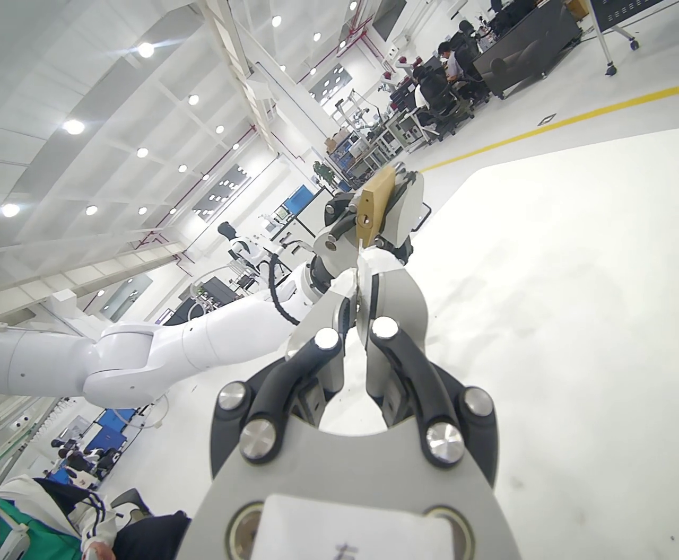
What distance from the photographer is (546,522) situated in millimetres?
147

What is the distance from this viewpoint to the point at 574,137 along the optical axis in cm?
150.9

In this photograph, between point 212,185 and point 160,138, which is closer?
point 160,138

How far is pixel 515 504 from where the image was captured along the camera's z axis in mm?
167

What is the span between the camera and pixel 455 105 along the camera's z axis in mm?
3340

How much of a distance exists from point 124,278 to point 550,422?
6.459 m

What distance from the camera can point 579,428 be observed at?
0.560 ft

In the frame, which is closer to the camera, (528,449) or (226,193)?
(528,449)

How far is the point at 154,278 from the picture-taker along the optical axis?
16.528 ft

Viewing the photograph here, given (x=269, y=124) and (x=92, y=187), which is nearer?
(x=92, y=187)

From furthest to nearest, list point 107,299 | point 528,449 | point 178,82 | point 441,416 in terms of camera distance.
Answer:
point 107,299, point 178,82, point 528,449, point 441,416

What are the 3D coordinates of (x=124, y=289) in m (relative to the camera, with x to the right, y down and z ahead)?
(-4.377, 0.472, 4.860)

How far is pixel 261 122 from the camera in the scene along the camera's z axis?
5.005 m

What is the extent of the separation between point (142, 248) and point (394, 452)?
21.643ft

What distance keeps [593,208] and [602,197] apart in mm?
19

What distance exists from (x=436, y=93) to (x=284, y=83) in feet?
8.424

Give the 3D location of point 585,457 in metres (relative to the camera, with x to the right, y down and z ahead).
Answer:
(0.167, 0.132, 0.156)

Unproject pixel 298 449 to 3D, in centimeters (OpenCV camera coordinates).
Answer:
(-1.1, 4.6, 6.1)

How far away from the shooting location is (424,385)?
6.9 centimetres

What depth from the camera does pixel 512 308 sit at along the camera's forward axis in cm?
28.2

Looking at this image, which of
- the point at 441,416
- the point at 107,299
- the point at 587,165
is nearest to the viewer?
the point at 441,416

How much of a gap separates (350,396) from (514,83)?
12.201 feet

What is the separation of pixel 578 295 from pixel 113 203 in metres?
5.689
